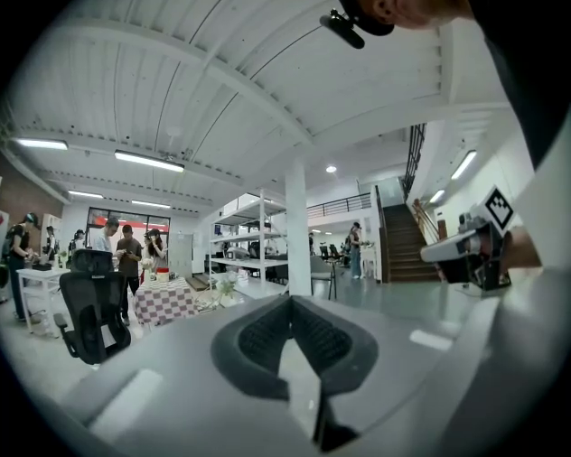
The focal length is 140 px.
farther from viewpoint the surface at (x=239, y=193) vs the surface at (x=286, y=109): surface at (x=239, y=193)
the surface at (x=199, y=149) observed depth (m): 1.9
depth reading for the surface at (x=368, y=254) (m): 3.4
camera-to-surface at (x=175, y=163) distance (m): 1.7
camera range to the surface at (x=218, y=137) (m): 1.8
measured depth of the surface at (x=260, y=144) (m): 2.0
straight-line distance the surface at (x=175, y=163) to the surface at (x=286, y=109) (m): 1.9
